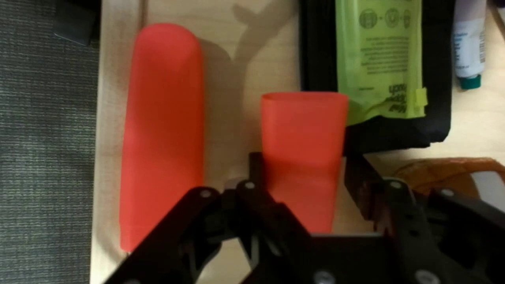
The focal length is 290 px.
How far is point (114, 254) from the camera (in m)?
0.164
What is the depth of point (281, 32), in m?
0.166
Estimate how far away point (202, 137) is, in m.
0.156
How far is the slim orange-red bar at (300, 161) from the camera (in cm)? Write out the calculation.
Actual size ≈ 3.9 cm
Endpoints: (264, 161), (340, 162)
Size in the image = √((340 - 264)² + (162 - 161)²) = 76 px
Depth = focal length · actual size / size in the image = 290 · 3.9 / 76 = 14.9 cm
